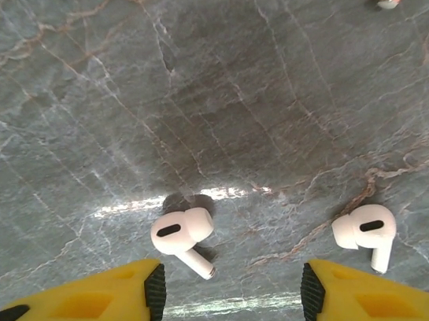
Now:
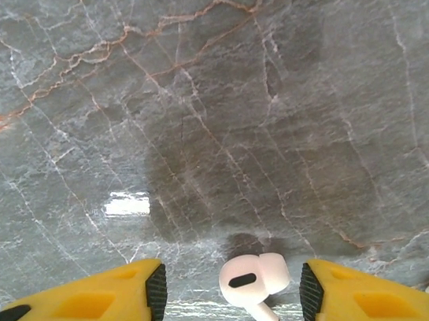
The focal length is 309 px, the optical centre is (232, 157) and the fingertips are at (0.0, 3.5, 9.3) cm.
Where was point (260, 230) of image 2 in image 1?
[184, 189]
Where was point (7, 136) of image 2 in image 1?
out of view
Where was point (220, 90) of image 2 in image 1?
[127, 70]
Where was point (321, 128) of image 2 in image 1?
[215, 93]
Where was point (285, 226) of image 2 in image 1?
[204, 182]
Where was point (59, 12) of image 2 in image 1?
out of view
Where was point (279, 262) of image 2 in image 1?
[203, 215]
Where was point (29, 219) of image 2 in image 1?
out of view
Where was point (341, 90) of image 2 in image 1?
[224, 58]
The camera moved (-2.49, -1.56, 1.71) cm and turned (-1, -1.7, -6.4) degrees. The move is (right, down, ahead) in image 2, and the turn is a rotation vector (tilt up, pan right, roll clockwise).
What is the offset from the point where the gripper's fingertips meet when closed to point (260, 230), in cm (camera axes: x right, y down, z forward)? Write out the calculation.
Same point in image 1: (184, 189)
Lens distortion: small
Without the rotation = (184, 189) rotated by (1, 1.7, 6.4) degrees = (190, 178)
Parallax in x = 190 - 260 = -70 px
Pixels from centre = 190 - 232 = -42 px
Depth = (focal length * move right - pixels from centre * move ahead) / parallax = (309 * (-2.49) - (-42) * 1.71) / (-70) = (-769.41 - (-71.82)) / (-70) = -697.59 / (-70) = 10.0 cm
Right of the camera = (x - centre x) * depth / focal length = (260 - 232) * 10.0 / 309 = 0.9 cm
Down from the camera = (y - centre y) * depth / focal length = (230 - 157) * 10.0 / 309 = 2.4 cm
Offset = (right, down, depth) - fingertips = (0.9, 2.4, 10.0) - (0.0, 3.5, 9.3) = (0.9, -1.1, 0.7) cm
If I closed now, would that point be between the fingertips? maybe
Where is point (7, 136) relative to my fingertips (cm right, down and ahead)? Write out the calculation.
Same point in image 1: out of view, so can't triangulate
Depth by eye ~ 9.6 cm
Right of the camera = (x - centre x) * depth / focal length = (7 - 232) * 9.6 / 309 = -7.0 cm
Down from the camera = (y - centre y) * depth / focal length = (136 - 157) * 9.6 / 309 = -0.7 cm
Offset = (right, down, depth) - fingertips = (-7.0, -0.7, 9.6) - (0.0, 3.5, 9.3) = (-7.0, -4.2, 0.3) cm
If I closed now, would that point be between the fingertips? no
